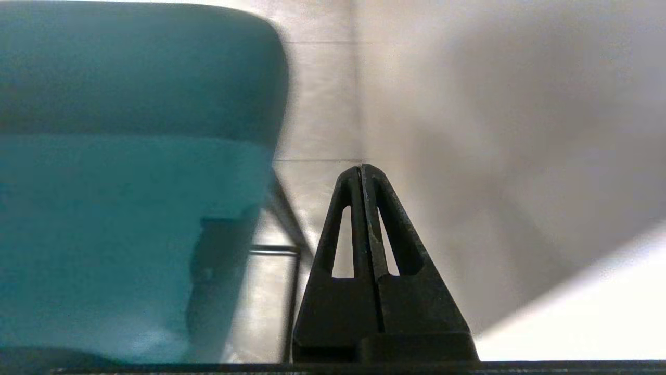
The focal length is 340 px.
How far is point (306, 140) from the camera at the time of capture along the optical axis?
3.416ft

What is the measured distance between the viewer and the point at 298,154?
101.0 centimetres

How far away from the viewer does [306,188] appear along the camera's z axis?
0.938m

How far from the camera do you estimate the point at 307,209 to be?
900mm

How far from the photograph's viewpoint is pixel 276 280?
2.582ft

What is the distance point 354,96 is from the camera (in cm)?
115.5

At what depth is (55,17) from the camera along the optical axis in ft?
0.898

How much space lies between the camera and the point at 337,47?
1319 mm

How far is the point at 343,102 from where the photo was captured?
1136 mm
